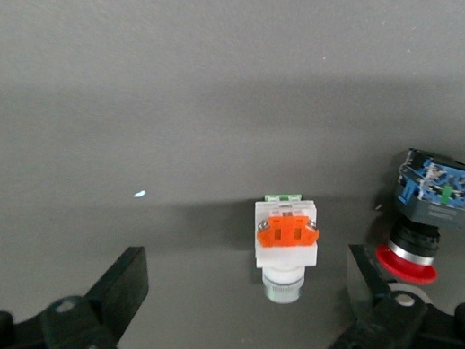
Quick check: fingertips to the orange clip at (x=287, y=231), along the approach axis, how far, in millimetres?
About 37 mm, forward only.
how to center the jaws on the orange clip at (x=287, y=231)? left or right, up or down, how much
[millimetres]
Approximately 20 mm to the right and 5 mm up.
